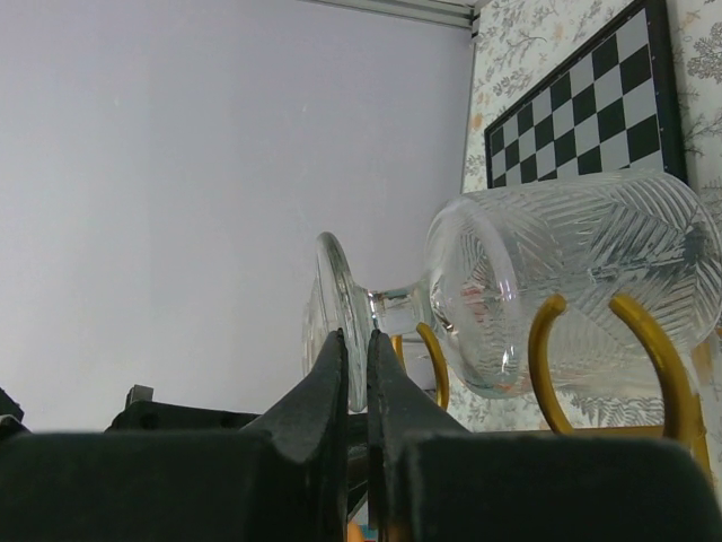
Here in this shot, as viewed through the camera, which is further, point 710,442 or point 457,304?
point 710,442

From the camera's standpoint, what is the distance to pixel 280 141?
0.86 meters

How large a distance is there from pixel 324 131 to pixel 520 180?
1.246ft

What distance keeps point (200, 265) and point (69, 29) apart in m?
0.42

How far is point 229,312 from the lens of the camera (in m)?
0.88

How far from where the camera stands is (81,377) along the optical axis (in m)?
0.84

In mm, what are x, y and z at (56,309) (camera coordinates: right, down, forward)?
(-511, 65, 814)

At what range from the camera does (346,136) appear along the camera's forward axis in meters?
0.89

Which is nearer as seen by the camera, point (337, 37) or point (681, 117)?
point (681, 117)

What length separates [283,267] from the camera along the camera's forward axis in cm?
89.6

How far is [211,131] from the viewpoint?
2.722 feet

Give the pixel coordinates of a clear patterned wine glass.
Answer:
[579,282]

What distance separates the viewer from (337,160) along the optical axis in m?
0.89

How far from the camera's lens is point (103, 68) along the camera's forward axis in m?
0.78

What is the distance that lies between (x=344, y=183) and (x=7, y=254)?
57.1 cm

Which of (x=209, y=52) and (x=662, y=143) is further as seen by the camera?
(x=209, y=52)

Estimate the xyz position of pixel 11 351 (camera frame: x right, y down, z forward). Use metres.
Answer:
(-0.584, 0.135, 0.807)

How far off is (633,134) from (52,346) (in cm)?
90.0
